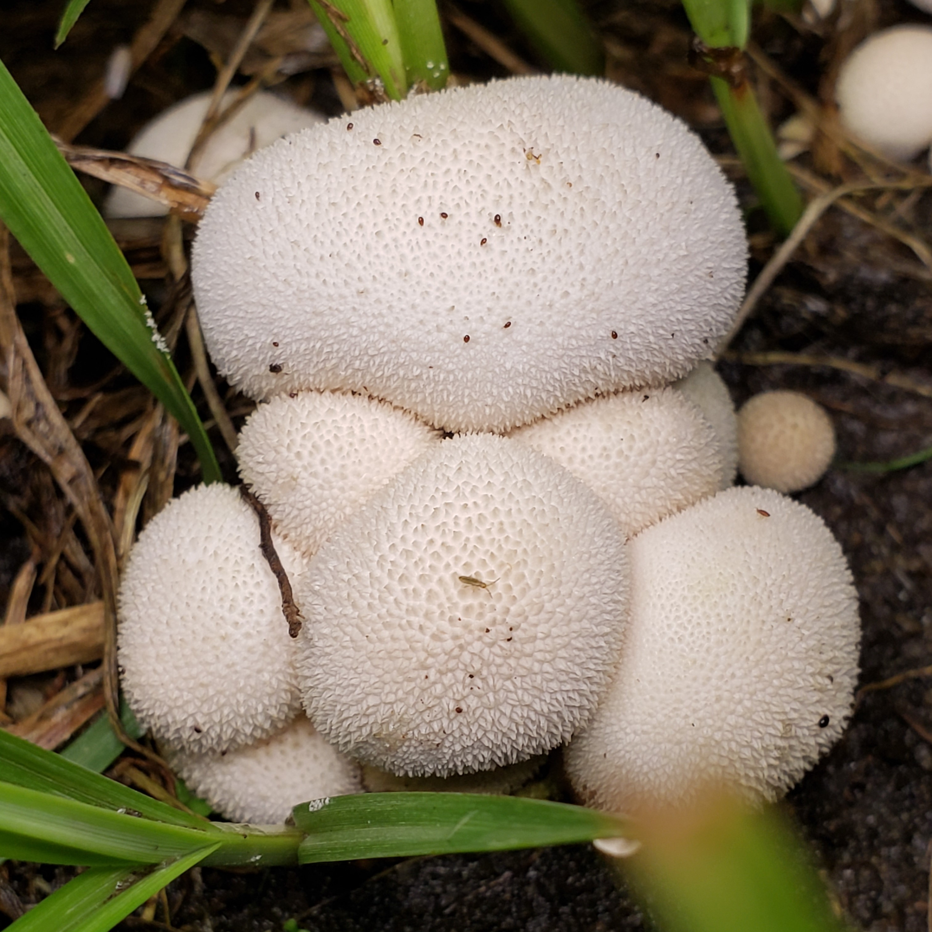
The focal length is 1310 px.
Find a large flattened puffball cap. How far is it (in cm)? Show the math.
Pixel: (472, 255)
Edge pixels: (197, 280), (741, 228)
Apparent span = sqrt((741 - 197)**2 + (280 - 228)**2) = 546 px
Physical span ~ 5.0 cm
Distance = focal length * physical span / apparent span = 1310 * 5.0 / 546 = 12.0 cm
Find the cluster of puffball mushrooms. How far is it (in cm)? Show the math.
Pixel: (488, 473)
Edge pixels: (454, 93), (510, 786)
Apparent span = sqrt((510 - 454)**2 + (786 - 93)**2) = 695 px
Physical span ~ 6.4 cm
Distance = focal length * physical span / apparent span = 1310 * 6.4 / 695 = 12.1 cm
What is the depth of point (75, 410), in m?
0.142
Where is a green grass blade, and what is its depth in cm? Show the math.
Pixel: (441, 824)
Edge pixels: (298, 827), (620, 821)
Apparent span = sqrt((620 - 298)**2 + (827 - 821)**2) = 322 px
Physical span ~ 2.7 cm
Distance = focal length * physical span / apparent span = 1310 * 2.7 / 322 = 11.0 cm
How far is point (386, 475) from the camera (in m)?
0.122
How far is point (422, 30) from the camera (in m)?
0.130
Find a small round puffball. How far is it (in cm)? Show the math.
Pixel: (462, 613)
Edge pixels: (339, 747), (582, 484)
Apparent span = sqrt((582 - 339)**2 + (747 - 484)**2) = 358 px
Physical span ~ 3.1 cm
Distance = focal length * physical span / apparent span = 1310 * 3.1 / 358 = 11.3 cm
